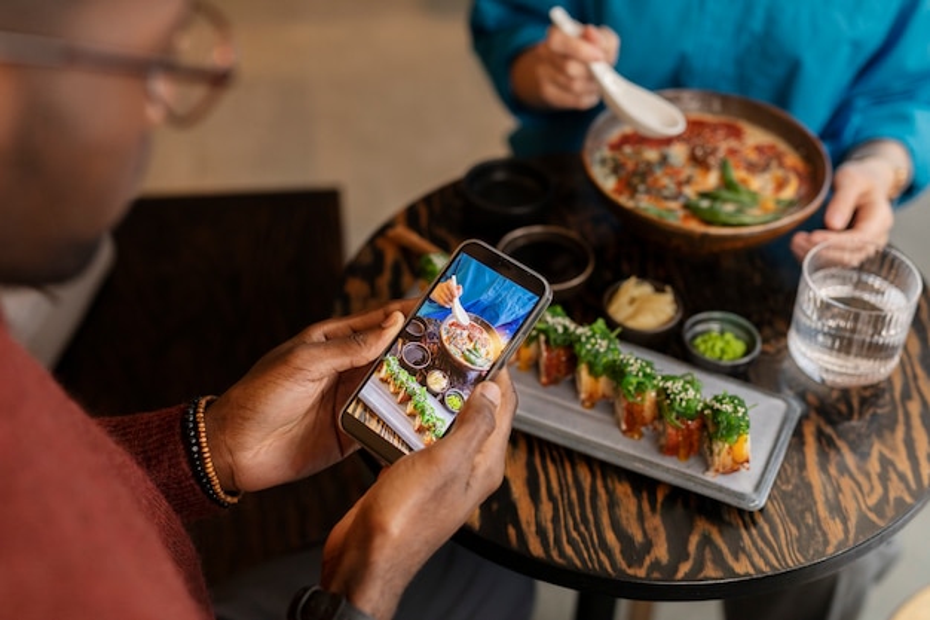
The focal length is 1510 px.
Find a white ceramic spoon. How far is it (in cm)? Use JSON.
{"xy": [627, 92], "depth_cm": 118.1}
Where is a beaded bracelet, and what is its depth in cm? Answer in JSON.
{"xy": [204, 452], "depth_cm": 95.6}
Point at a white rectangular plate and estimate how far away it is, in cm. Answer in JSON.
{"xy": [645, 452], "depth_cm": 97.9}
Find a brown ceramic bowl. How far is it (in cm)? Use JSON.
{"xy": [710, 232], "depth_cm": 107.1}
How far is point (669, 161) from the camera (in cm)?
118.6
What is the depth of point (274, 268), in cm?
145.9
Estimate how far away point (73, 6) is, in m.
0.658
